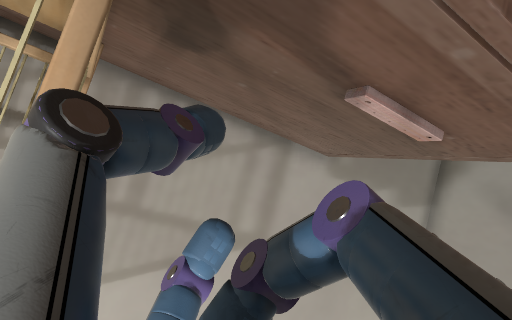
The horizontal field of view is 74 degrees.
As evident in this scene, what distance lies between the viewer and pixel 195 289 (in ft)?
0.553

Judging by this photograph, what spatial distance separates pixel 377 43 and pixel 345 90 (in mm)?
96

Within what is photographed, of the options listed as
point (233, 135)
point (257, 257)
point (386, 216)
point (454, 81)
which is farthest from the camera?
point (233, 135)

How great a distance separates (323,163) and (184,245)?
0.305 metres

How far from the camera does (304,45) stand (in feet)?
0.881

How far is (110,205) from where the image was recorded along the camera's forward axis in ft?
1.571

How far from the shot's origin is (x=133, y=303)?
498mm

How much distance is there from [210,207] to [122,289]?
173 mm

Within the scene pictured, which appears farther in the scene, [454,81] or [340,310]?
[340,310]

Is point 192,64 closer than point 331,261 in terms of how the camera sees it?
No

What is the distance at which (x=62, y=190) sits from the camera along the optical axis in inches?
2.69

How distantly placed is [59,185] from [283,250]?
68 millimetres

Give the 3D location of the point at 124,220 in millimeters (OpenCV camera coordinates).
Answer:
(-189, 87, 488)

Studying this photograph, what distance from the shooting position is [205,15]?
0.877ft

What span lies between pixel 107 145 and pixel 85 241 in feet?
0.096

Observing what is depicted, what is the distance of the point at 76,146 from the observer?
0.264 feet

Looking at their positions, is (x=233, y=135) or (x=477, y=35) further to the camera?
(x=233, y=135)

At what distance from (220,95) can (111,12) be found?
0.186m

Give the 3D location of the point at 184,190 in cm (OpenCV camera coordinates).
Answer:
(-11.1, 4.7, 53.0)

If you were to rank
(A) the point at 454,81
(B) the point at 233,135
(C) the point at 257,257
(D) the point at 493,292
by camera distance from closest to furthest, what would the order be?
(D) the point at 493,292, (C) the point at 257,257, (A) the point at 454,81, (B) the point at 233,135

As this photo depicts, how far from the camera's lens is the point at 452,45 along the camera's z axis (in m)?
0.215

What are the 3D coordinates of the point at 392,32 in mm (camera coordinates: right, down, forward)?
(88, -82, 219)

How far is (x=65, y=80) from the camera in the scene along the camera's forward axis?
156 mm
